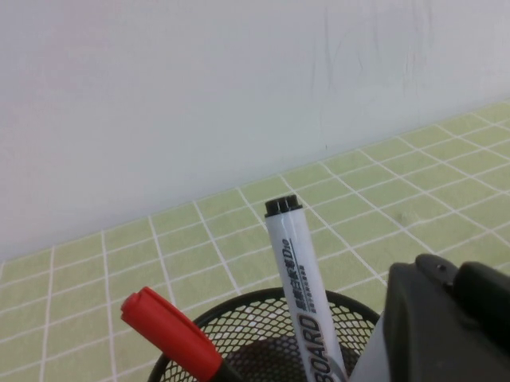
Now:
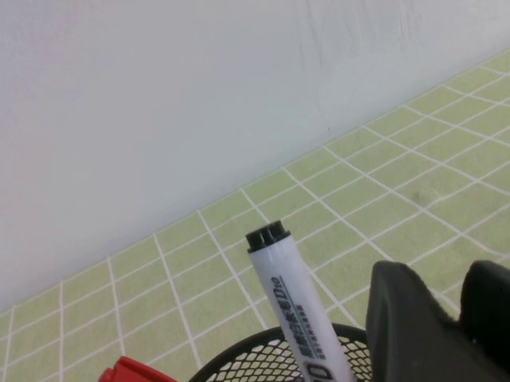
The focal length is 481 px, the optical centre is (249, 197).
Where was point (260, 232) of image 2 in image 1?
[277, 201]
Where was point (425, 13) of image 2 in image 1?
[430, 56]
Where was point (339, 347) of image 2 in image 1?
[327, 307]
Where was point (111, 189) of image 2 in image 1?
[116, 166]
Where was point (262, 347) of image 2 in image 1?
[259, 303]
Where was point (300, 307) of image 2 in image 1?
[302, 267]
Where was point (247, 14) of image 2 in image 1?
[271, 28]
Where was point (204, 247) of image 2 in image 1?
[196, 234]
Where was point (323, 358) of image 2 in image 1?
[314, 312]
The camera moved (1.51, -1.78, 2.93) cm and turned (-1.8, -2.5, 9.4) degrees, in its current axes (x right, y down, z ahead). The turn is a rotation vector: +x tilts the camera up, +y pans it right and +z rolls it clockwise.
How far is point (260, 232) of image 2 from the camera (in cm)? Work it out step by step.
Same point in image 1: (277, 201)
Lens distortion: small
Corrected for the turn = (277, 201) rotated by (1.8, 2.5, -9.4) degrees = (297, 180)
Parallax in y = 180 - 232 = -52 px
Pixels from centre = 180 - 197 = -17 px
Depth = (focal length * move down - pixels from centre * move ahead) / parallax = (481 * (-1.78) - (-17) * 2.93) / (-52) = (-856.18 - (-49.81)) / (-52) = -806.37 / (-52) = 15.5 cm
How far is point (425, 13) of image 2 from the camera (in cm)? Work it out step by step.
Same point in image 1: (430, 56)
Lens distortion: small
Corrected for the turn = (430, 56) rotated by (1.8, 2.5, -9.4) degrees = (429, 7)
Parallax in y = 7 - 13 = -6 px, too small to triangulate
Depth ~ 49.8 cm
